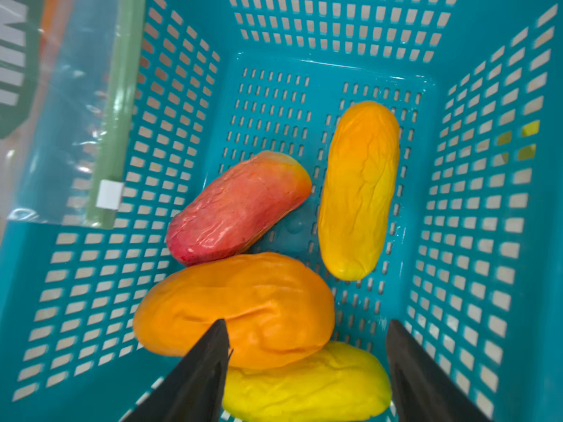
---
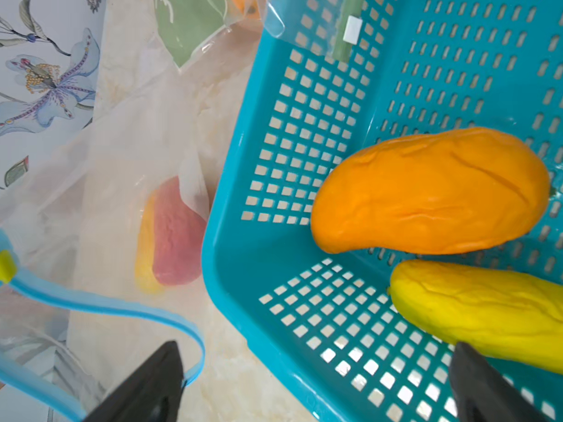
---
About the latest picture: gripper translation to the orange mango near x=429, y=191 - 2.3 inches right, then 0.4 inches up, then 3.6 inches forward.
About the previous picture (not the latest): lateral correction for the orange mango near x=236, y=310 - 1.7 inches left.
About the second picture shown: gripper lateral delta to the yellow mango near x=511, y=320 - 3.9 inches right.
